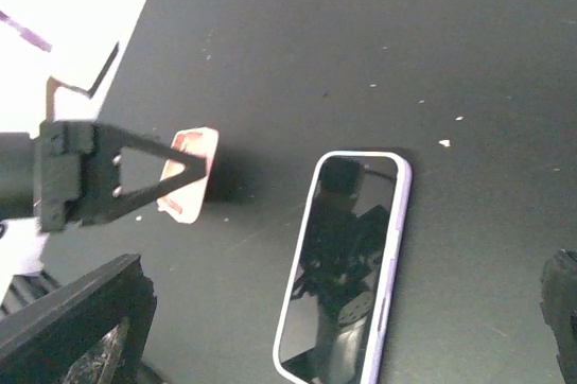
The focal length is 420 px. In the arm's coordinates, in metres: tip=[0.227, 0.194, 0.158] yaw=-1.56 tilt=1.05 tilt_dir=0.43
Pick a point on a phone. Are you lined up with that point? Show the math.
Phone: pixel (331, 330)
Where the gripper would land if lowered straight down: (521, 308)
Error right in the image ≈ -0.112 m
Error up in the image ≈ -0.010 m
Image right, in the arm's axes = (cos(yaw), sin(yaw)) = (cos(-1.56), sin(-1.56)) = (0.011, -1.000)
Image up, in the arm's axes = (-sin(yaw), cos(yaw)) = (1.000, 0.011)
Move = error right × image right + error up × image up = -0.112 × (0.011, -1.000) + (-0.010) × (1.000, 0.011) = (-0.011, 0.112) m
Target = tip + move = (0.227, 0.194) + (-0.011, 0.112) = (0.216, 0.306) m
Distance to move = √((-0.011)² + 0.112²) = 0.113 m
Lined up (within 0.02 m)? 0.113 ≥ 0.02, so no
